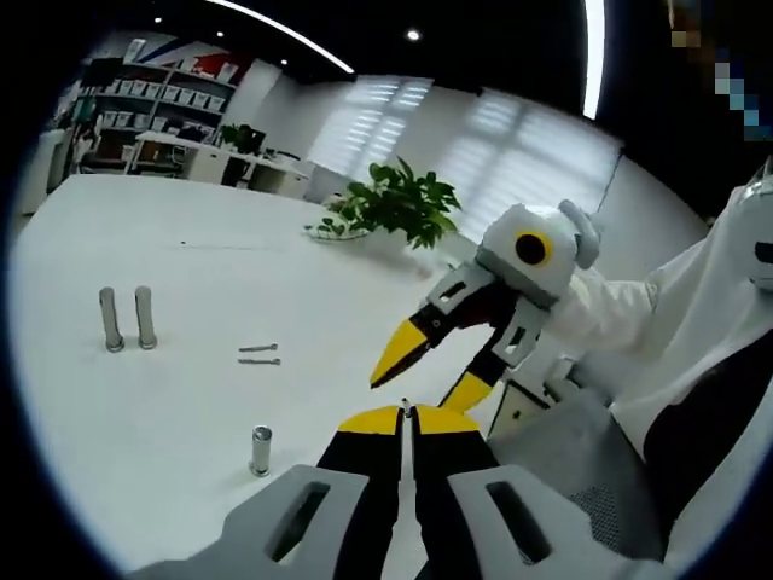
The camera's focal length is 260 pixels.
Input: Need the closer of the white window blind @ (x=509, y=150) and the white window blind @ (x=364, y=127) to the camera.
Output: the white window blind @ (x=509, y=150)
